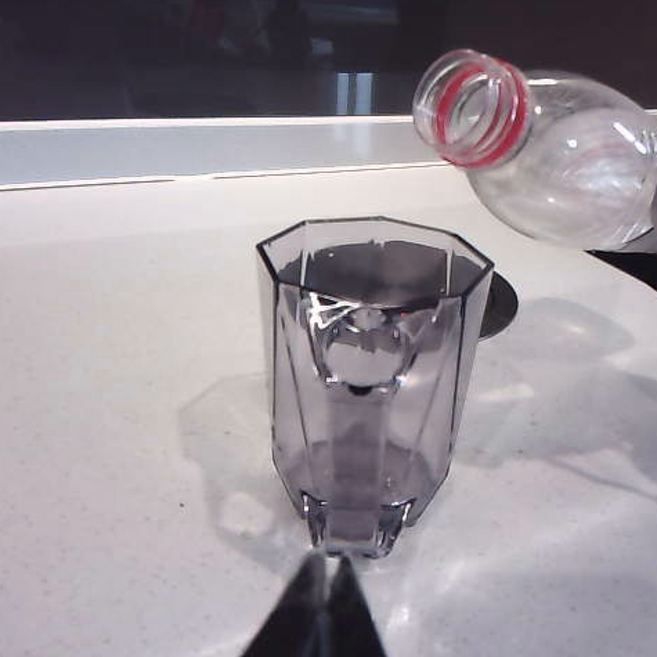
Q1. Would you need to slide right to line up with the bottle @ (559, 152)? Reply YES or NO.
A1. YES.

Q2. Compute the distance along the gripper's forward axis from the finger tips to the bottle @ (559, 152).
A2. Around 15.2 cm.

